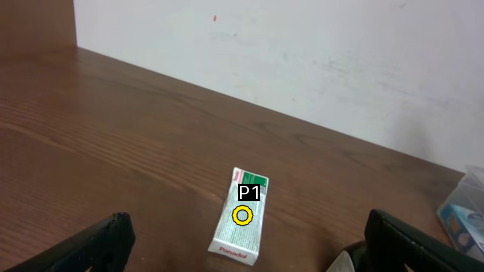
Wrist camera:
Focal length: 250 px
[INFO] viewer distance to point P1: 0.274 metres
